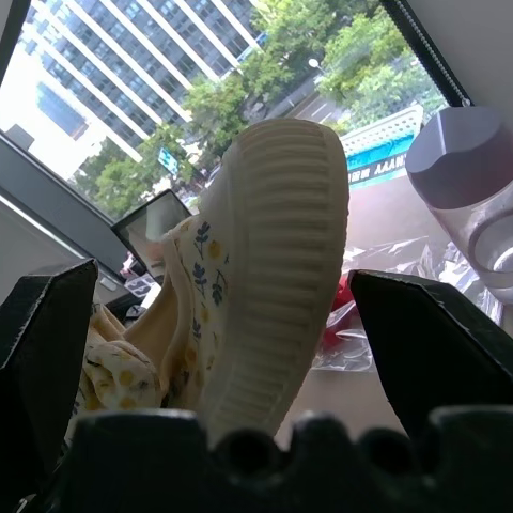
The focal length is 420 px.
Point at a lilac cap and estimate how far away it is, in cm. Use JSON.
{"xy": [465, 155], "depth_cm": 24.8}
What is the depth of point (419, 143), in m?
0.275
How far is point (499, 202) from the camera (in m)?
0.266
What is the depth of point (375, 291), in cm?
9.0
